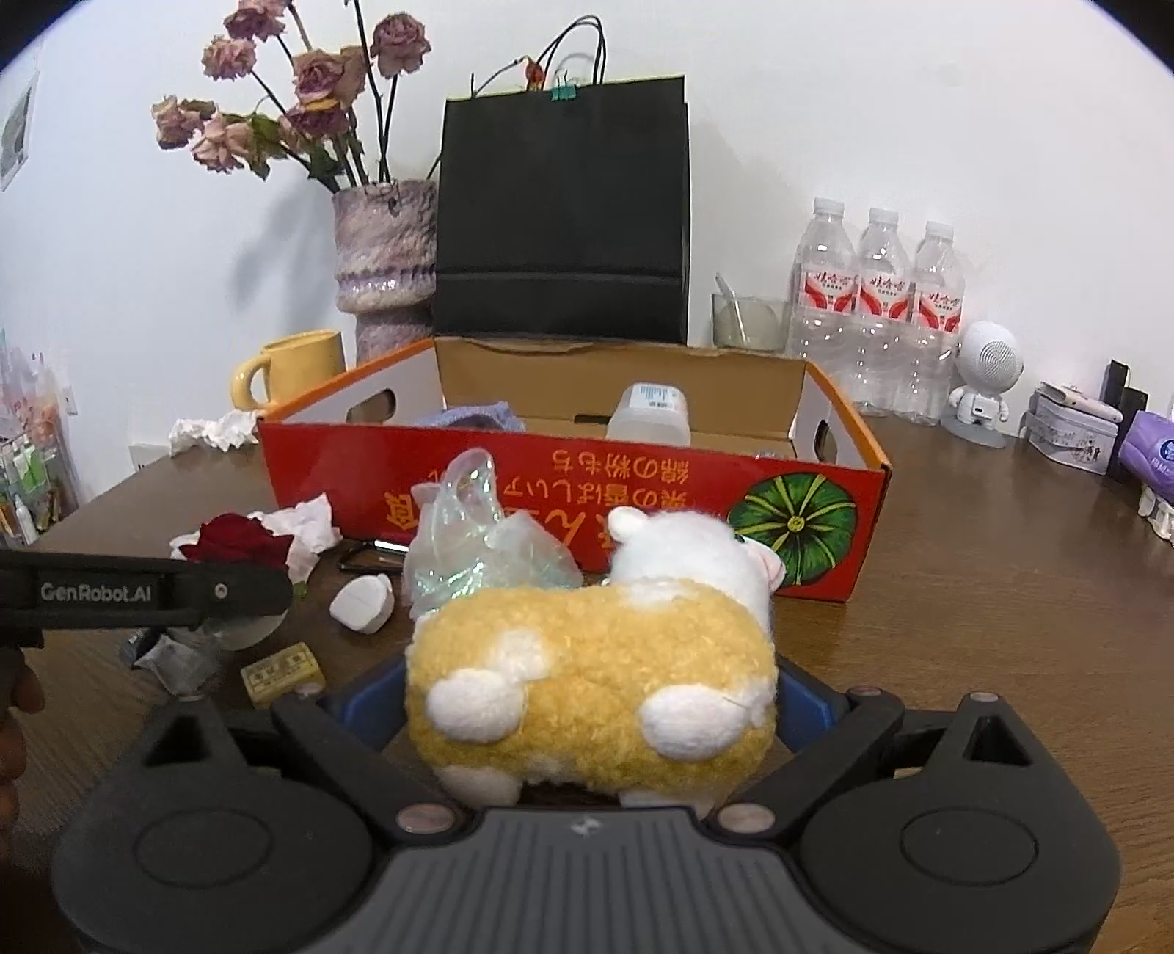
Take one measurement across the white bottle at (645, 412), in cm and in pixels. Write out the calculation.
True size ≈ 4.0 cm
Edge pixels: (615, 409), (688, 417)
Apparent size = √((688 - 615)² + (417 - 409)²) = 73 px
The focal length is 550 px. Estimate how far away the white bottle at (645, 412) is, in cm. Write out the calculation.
Distance = focal length · true size / apparent size = 550 · 4.0 / 73 = 30.1 cm
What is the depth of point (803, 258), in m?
0.477
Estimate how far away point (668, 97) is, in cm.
37.2
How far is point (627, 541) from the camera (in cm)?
17.7
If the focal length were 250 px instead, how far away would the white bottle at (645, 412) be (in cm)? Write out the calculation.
Distance = focal length · true size / apparent size = 250 · 4.0 / 73 = 13.7 cm
